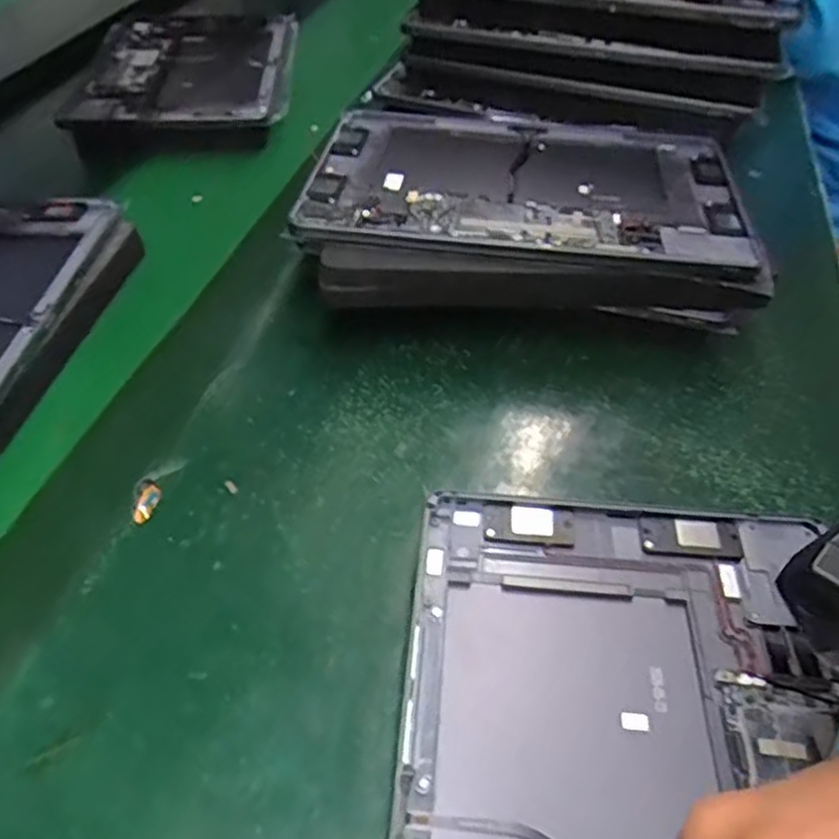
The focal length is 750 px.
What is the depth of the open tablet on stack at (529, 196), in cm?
45.6
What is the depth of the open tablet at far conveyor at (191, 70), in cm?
68.8
